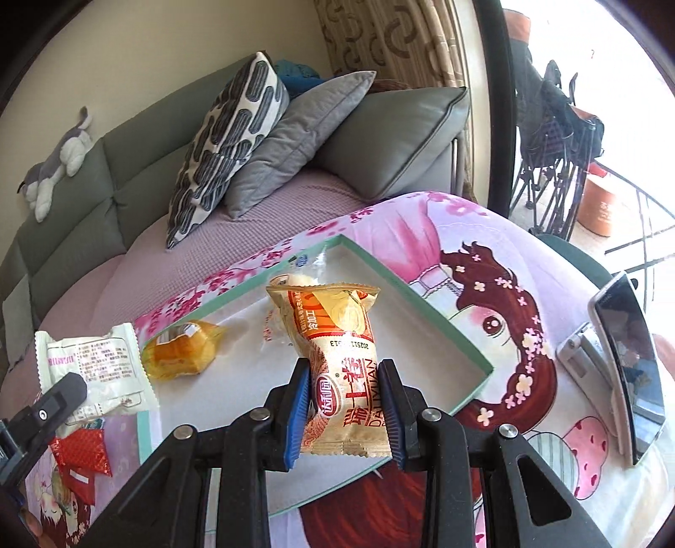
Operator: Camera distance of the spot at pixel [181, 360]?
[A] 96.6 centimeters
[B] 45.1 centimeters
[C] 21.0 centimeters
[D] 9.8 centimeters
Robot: C
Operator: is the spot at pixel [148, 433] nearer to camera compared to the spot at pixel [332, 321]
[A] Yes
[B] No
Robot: B
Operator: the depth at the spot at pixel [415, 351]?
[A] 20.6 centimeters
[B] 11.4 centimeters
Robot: A
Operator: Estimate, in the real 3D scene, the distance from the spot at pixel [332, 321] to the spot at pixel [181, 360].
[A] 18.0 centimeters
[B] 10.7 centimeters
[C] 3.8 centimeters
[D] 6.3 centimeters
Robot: A
